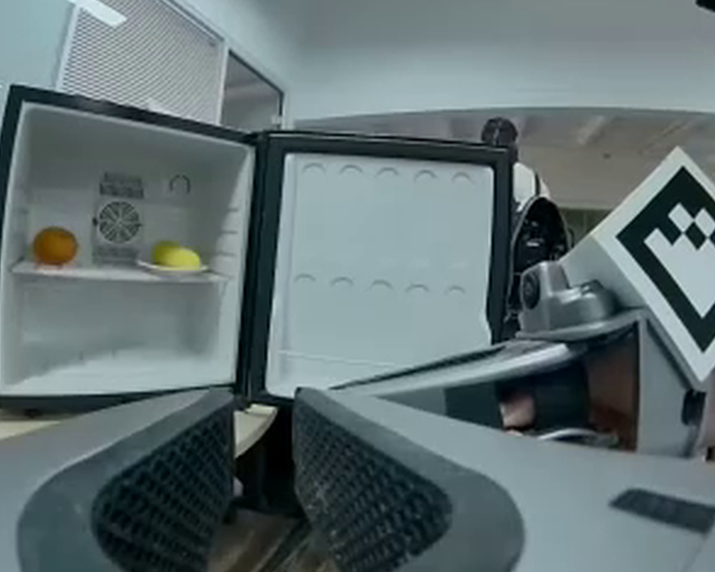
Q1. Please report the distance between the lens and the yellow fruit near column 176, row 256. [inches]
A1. Looks like 22.3 inches.

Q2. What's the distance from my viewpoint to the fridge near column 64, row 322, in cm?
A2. Somewhere near 54.6 centimeters.

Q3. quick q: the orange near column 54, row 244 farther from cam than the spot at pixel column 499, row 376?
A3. Yep

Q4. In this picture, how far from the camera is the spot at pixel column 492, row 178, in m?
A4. Estimated at 0.566 meters.

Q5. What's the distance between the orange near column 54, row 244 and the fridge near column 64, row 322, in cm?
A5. I get 17.9 centimeters.

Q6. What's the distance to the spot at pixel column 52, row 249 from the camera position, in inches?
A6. It's 17.6 inches away.

